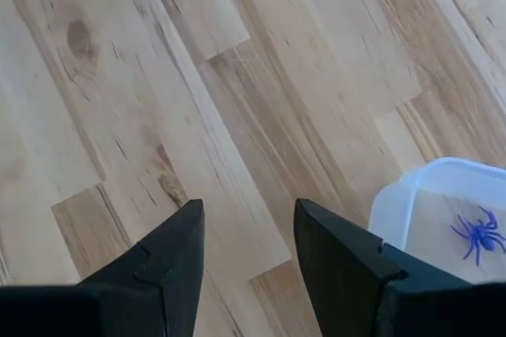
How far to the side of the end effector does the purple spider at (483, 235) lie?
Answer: The left/right displacement of the purple spider at (483, 235) relative to the tool tip is 0.151 meters right.
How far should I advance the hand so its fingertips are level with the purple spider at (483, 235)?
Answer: The approach depth from the fingertips to the purple spider at (483, 235) is about 0.085 meters.
